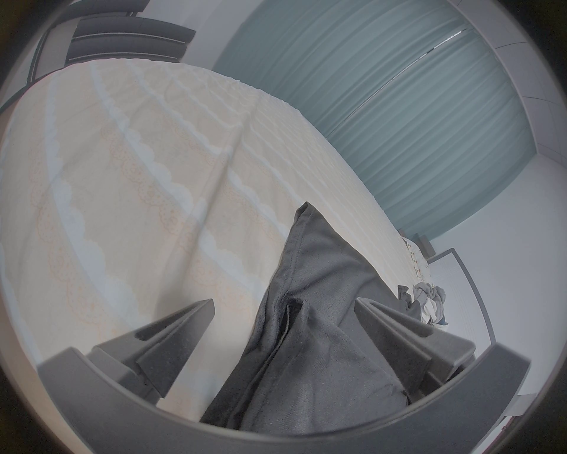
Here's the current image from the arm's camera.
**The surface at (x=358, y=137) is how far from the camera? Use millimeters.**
1240

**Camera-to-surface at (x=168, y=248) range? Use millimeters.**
86

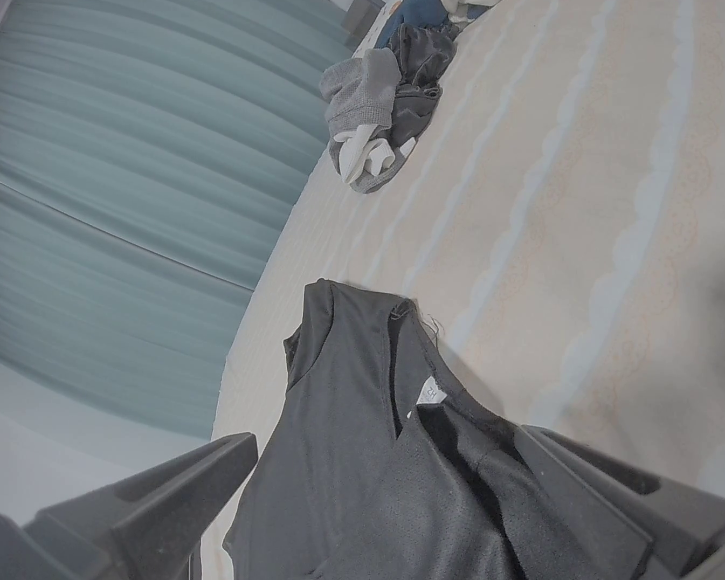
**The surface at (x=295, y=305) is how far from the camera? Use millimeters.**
539

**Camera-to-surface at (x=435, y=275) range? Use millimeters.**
217

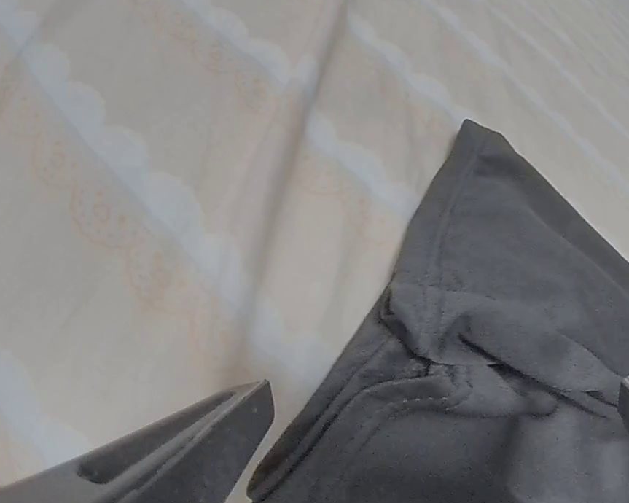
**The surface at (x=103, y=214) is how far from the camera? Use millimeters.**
125

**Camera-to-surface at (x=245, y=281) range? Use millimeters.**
127

